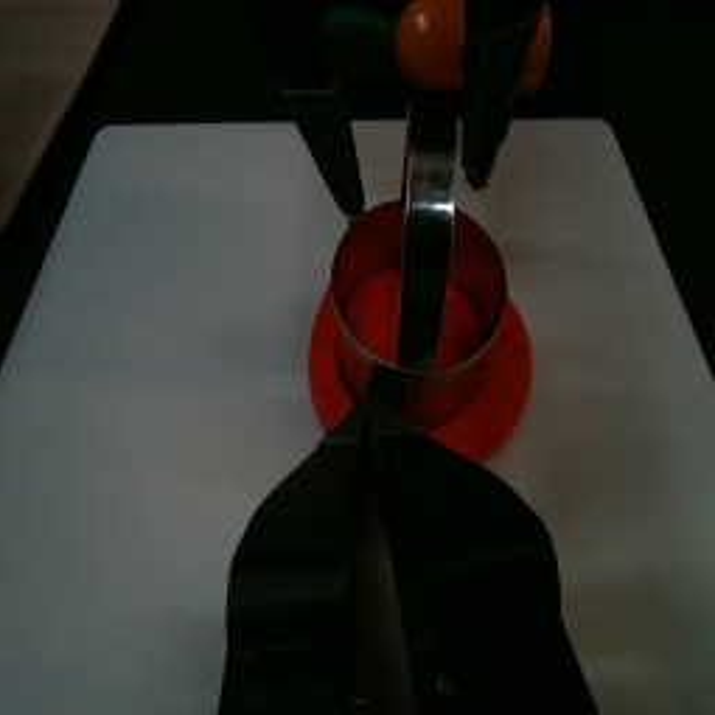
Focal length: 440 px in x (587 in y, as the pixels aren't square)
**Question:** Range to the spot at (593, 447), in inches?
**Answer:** Along the camera's viewing axis, the spot at (593, 447) is 5.7 inches out.

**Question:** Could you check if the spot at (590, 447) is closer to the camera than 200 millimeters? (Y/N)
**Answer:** Y

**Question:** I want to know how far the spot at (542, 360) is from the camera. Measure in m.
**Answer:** The spot at (542, 360) sits 0.160 meters from the camera.

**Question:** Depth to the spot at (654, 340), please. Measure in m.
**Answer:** Relative to the camera, the spot at (654, 340) sits at a depth of 0.163 meters.

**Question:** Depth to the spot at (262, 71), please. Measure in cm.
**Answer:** The depth of the spot at (262, 71) is 24.8 centimeters.

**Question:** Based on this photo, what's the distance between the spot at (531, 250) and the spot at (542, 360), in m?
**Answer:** Measured in 3D, the distance from the spot at (531, 250) to the spot at (542, 360) is 0.041 meters.

